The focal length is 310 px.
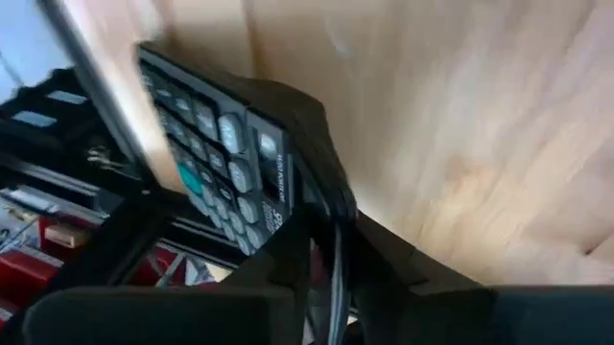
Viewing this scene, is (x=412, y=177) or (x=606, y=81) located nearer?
(x=606, y=81)

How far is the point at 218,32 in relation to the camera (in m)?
0.133

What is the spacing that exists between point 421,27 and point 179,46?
0.107 meters

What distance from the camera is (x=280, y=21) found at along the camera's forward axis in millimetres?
120

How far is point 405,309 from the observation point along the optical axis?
5.9 centimetres

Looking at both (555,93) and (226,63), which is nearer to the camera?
(555,93)

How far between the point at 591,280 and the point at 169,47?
0.780ft

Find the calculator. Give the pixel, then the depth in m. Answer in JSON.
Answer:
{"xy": [278, 182], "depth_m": 0.105}

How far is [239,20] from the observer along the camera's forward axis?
0.412 ft

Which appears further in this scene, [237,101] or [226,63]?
[226,63]

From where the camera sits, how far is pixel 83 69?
18.6 cm

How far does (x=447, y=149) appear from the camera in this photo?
134 millimetres

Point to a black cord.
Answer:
(340, 239)

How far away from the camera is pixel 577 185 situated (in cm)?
12.4

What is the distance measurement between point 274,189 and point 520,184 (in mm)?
106

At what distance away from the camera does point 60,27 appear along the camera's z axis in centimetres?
16.7

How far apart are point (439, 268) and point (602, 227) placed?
122 millimetres

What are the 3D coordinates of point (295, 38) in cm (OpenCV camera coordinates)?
(-0.4, -5.3, 12.3)

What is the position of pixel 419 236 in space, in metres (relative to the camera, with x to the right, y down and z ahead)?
(0.067, 0.037, 0.181)
